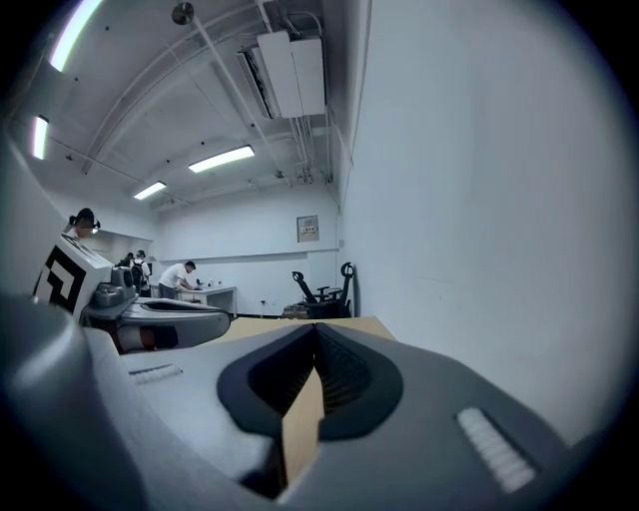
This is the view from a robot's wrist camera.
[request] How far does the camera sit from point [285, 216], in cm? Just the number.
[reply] 309.7
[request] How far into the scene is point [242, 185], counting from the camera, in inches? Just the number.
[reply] 119.1
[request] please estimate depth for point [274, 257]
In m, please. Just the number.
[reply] 3.117
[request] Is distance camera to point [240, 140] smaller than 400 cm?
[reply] Yes.
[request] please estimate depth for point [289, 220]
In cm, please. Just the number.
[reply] 308.3
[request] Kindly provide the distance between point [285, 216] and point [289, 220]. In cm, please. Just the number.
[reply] 12.8
